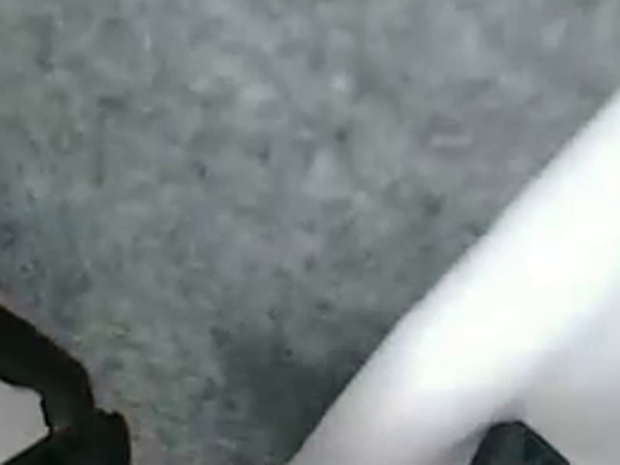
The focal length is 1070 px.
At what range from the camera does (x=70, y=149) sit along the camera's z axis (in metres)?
0.120

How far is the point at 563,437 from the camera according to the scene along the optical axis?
0.397 feet

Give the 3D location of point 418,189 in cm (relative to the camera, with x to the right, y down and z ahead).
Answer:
(1.1, -0.4, 11.1)

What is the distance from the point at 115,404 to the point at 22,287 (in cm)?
2.3

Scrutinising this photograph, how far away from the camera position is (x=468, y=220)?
11.2 centimetres

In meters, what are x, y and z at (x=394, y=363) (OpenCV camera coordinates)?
(0.010, 0.015, 0.125)

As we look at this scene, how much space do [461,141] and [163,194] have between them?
0.035m

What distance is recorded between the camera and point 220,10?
103 mm

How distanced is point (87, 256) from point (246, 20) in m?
0.043

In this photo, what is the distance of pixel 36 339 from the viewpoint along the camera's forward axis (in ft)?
0.480

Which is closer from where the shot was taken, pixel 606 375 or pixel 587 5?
pixel 587 5

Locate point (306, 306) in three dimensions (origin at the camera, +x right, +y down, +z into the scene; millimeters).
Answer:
(0, 9, 127)

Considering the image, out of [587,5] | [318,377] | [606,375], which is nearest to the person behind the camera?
[587,5]

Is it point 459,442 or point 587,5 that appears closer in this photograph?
point 587,5

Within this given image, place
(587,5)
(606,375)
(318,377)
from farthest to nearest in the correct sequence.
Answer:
1. (318,377)
2. (606,375)
3. (587,5)

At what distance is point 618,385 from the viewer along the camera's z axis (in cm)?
11.4

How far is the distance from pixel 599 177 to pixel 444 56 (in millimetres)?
19

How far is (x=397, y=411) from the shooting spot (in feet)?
0.416

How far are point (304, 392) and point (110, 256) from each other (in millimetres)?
30

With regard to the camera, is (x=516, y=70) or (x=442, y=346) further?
(x=442, y=346)

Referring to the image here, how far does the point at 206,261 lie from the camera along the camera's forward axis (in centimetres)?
12.6

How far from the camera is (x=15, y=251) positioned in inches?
5.32

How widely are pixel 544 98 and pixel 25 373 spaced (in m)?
0.084
